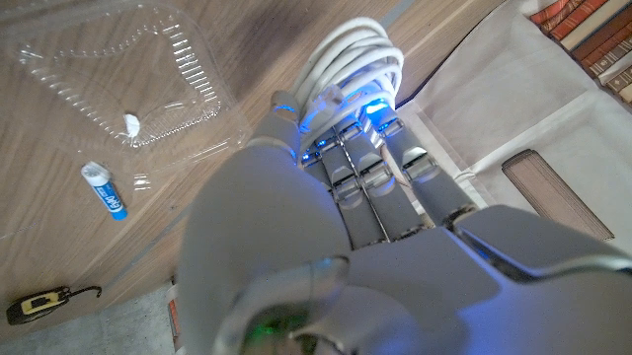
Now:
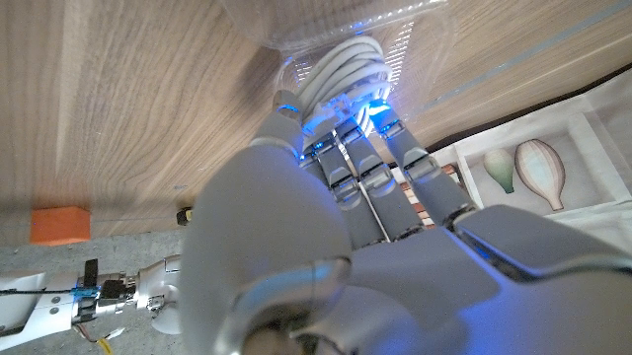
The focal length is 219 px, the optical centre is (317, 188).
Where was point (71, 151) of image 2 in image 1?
out of view
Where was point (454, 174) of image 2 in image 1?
hidden
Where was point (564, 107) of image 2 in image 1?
[403, 111]
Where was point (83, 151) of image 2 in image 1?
out of view
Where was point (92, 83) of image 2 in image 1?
out of view
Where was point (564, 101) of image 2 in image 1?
[402, 106]
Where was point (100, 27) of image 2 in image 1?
out of view
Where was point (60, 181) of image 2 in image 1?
out of view
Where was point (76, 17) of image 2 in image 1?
out of view
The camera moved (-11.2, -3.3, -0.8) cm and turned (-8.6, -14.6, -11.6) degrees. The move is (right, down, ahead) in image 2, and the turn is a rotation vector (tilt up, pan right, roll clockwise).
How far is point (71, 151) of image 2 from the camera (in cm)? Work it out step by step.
In image 1: out of view, so can't triangulate
Estimated depth ≈ 25.0 cm
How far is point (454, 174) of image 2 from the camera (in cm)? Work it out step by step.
In image 1: hidden, so can't triangulate
Estimated depth ≈ 46.9 cm
